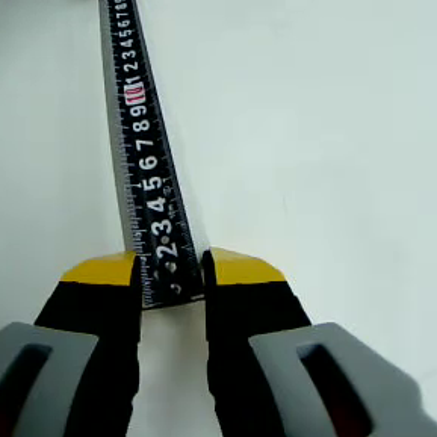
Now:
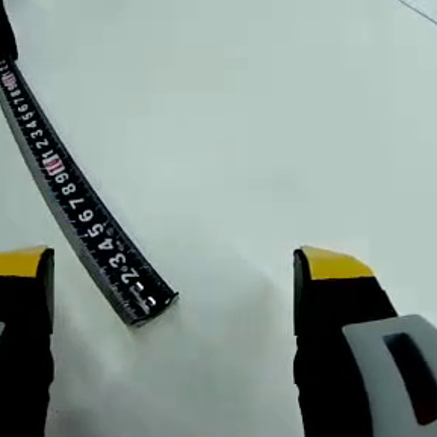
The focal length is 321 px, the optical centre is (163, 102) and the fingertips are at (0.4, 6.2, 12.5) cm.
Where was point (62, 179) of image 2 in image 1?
[138, 112]
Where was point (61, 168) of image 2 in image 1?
[141, 99]
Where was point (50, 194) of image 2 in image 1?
[118, 126]
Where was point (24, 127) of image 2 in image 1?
[117, 45]
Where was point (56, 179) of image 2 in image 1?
[131, 110]
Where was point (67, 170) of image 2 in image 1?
[147, 103]
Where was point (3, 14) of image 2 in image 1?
out of view
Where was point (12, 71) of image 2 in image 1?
out of view
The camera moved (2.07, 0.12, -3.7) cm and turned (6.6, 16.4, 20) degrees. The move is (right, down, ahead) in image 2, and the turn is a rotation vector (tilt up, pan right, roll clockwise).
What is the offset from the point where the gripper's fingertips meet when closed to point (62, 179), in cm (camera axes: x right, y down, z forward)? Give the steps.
Match in image 1: (138, 112)
Lens distortion: too large to triangulate
Depth by eye ≈ 17.0 cm
Right of the camera ≈ -5.6 cm
Down from the camera ≈ 4.3 cm
From the fingertips = (right, down, depth) - fingertips = (-5.6, 4.3, 17.0) - (0.4, 6.2, 12.5) = (-6.0, -1.9, 4.5) cm
Between the fingers? no
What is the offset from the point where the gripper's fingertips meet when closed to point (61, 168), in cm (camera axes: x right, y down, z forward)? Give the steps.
Match in image 1: (141, 99)
Lens distortion: too large to triangulate
Depth by eye ≈ 17.5 cm
Right of the camera ≈ -5.9 cm
Down from the camera ≈ 3.8 cm
From the fingertips = (right, down, depth) - fingertips = (-5.9, 3.8, 17.5) - (0.4, 6.2, 12.5) = (-6.3, -2.4, 5.0) cm
Between the fingers? no
